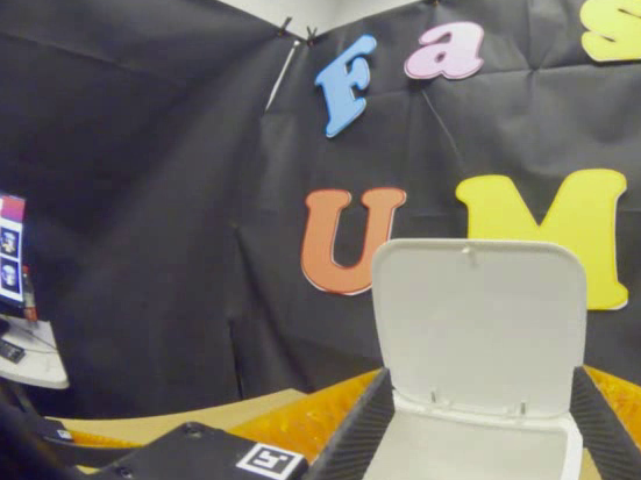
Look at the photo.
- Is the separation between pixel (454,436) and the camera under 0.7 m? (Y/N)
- Y
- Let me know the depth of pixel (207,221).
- Approximately 116.8 cm.
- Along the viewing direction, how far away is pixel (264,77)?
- Estimated at 128.9 cm.
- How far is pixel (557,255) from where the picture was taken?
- Looks like 24.8 cm.
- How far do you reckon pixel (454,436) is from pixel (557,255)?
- About 23.6 cm apart.
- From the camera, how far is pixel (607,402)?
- It's roughly 8.5 cm from the lens.
